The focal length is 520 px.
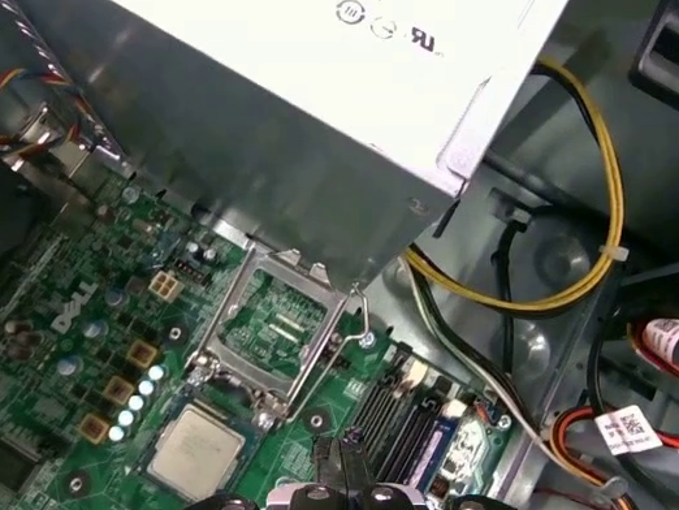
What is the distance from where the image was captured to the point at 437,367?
24.1cm

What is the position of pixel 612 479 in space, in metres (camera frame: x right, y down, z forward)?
(0.107, 0.088, 0.207)

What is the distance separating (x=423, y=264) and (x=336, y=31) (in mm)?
133

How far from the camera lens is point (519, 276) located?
0.878ft

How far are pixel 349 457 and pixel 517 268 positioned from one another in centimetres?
16.9

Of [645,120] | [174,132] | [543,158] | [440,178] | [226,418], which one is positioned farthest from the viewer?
[543,158]

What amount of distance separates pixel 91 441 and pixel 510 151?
237 mm

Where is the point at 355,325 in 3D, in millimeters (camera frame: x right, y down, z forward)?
(7, 33, 241)

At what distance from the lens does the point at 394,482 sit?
22.0 cm

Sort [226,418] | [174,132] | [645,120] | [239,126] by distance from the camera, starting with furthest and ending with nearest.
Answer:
[226,418] > [645,120] > [174,132] > [239,126]

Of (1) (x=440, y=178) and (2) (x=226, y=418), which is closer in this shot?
(1) (x=440, y=178)

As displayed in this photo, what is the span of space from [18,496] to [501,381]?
21.6cm

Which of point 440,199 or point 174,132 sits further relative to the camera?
point 174,132

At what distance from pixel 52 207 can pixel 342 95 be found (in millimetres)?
156

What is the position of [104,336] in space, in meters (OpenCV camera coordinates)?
(-0.107, 0.037, 0.227)

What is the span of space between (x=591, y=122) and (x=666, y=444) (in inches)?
4.34

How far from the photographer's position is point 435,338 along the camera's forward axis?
0.825 ft

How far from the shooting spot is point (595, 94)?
19.5 cm

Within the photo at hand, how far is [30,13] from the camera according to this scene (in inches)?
5.63

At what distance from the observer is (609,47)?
0.175 m

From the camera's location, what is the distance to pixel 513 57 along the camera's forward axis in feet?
0.383

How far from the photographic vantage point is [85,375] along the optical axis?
0.222 meters

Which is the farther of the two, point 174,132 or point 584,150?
point 584,150
